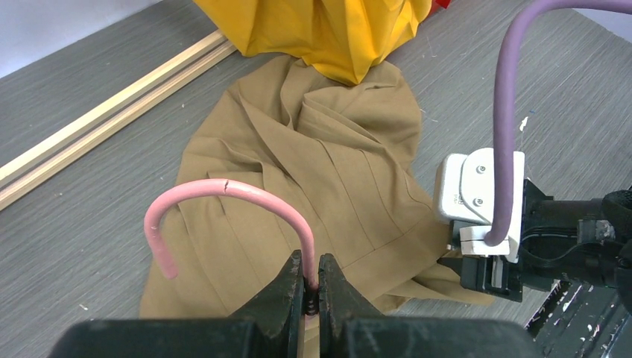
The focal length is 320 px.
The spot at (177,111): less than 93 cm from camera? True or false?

True.

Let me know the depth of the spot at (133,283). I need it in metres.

0.35 m.

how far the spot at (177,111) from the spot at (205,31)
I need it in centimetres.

13 cm.

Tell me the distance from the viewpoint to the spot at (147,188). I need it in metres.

0.38 m.

